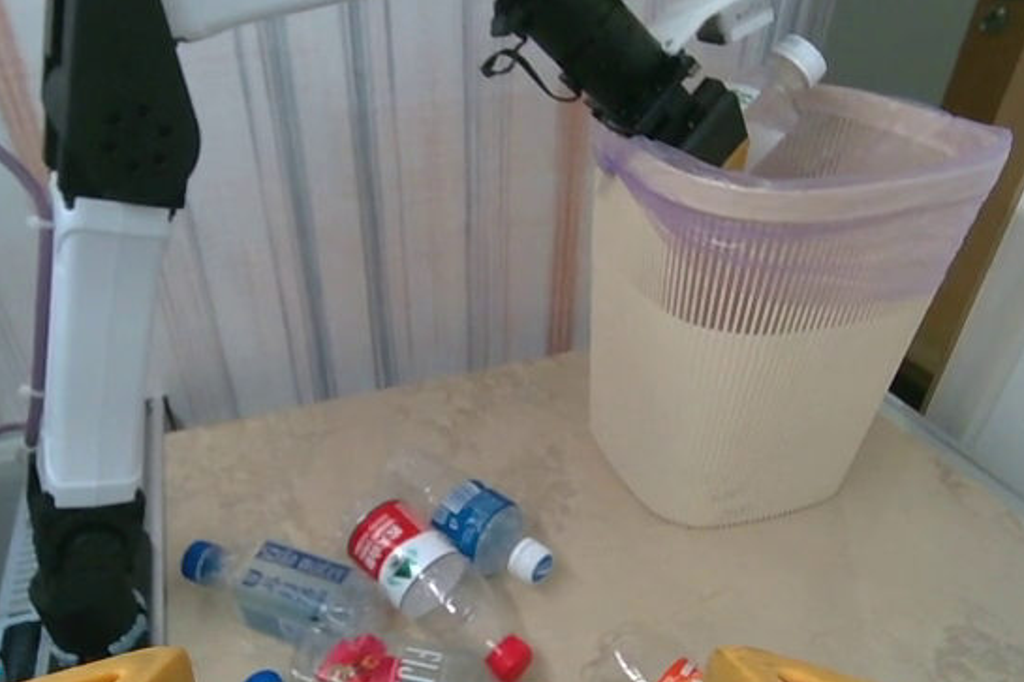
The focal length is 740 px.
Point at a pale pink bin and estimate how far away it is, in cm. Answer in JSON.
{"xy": [767, 327], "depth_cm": 49.3}
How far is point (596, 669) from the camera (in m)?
0.486
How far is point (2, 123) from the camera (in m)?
0.634
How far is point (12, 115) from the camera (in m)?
0.633
